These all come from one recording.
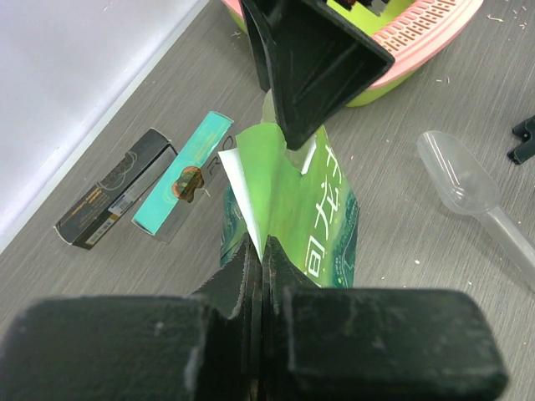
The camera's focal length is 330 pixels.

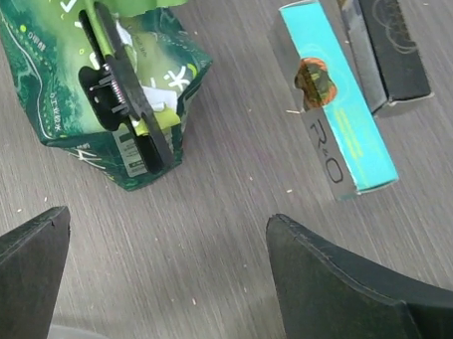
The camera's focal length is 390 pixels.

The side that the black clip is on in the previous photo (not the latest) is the right.
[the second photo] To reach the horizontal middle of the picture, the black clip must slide right.
